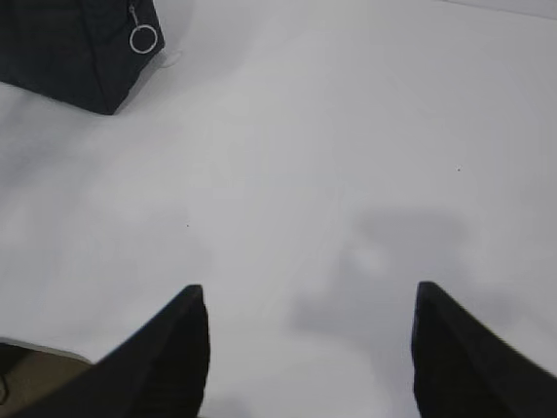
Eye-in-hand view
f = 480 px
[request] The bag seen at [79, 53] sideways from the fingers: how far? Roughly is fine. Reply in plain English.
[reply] In the left-right direction, the bag seen at [79, 53] is displaced from the claw by 8 in left.
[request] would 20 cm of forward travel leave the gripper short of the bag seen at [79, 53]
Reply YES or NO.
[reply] YES.
